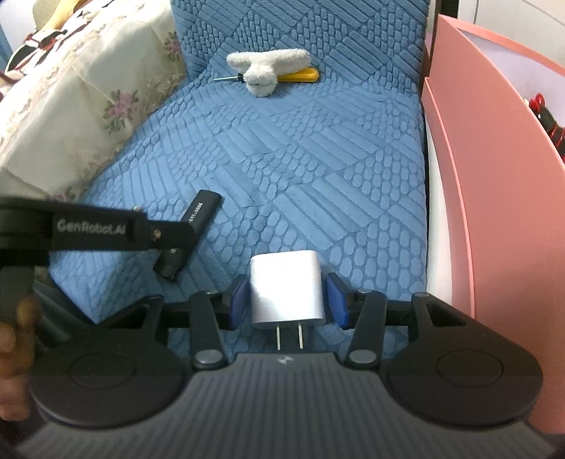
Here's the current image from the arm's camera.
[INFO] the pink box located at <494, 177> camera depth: 4.4 in
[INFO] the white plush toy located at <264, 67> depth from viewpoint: 11.1 in
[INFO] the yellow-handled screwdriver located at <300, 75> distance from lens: 12.1 in
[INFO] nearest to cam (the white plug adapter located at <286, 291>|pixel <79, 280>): The white plug adapter located at <286, 291>
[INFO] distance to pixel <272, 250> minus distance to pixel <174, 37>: -5.0 in
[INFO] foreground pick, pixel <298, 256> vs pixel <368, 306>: Pixel <368, 306>
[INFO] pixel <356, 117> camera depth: 10.4 in
